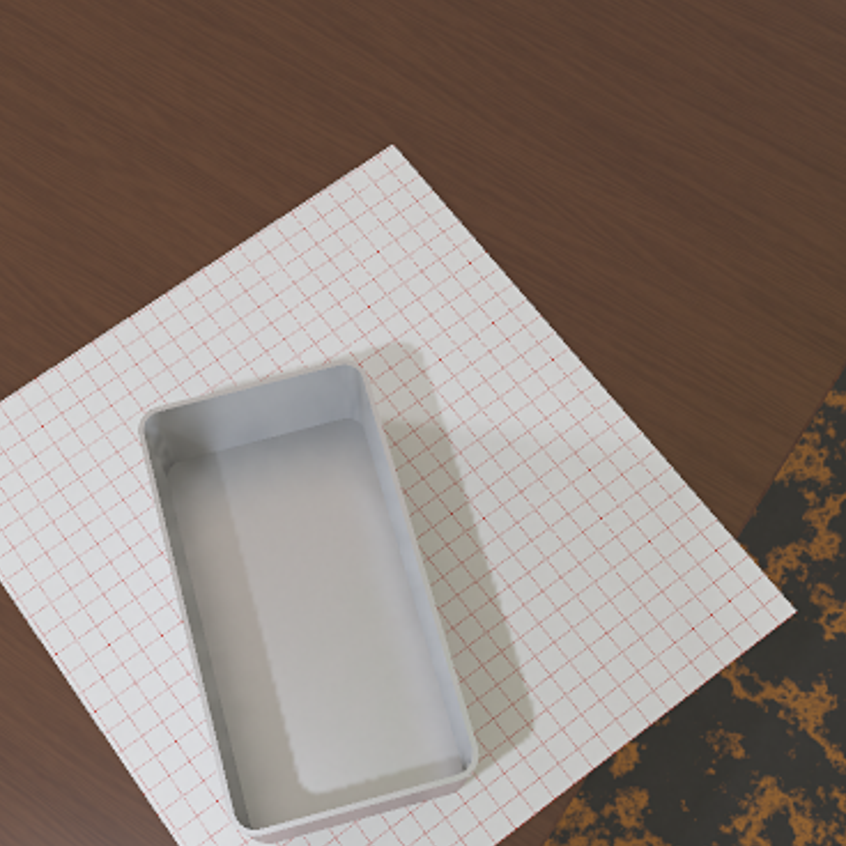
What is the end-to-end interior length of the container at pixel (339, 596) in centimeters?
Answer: 20.7
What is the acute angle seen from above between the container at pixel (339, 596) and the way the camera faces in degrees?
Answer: 21
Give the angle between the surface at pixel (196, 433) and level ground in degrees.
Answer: 90
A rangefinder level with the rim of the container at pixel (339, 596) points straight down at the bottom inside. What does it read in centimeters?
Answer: 7.1
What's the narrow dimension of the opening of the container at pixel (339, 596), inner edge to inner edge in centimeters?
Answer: 11.0
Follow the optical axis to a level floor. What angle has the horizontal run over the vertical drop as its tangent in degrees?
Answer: 22
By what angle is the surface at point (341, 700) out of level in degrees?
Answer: 0
